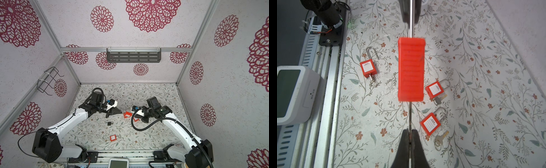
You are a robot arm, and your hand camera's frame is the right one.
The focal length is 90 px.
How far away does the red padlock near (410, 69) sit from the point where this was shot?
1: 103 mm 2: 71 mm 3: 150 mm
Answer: 2
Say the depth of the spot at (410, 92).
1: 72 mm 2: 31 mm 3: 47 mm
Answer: 1
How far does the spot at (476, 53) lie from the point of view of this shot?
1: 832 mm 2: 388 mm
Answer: 2
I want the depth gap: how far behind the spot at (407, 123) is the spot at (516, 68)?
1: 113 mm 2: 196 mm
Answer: 1
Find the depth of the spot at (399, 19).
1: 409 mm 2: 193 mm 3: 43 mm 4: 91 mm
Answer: 1
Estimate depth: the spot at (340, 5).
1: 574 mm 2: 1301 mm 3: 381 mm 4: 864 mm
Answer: 3
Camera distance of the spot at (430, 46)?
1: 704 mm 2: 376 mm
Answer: 2
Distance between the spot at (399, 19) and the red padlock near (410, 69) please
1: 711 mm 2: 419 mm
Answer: 2
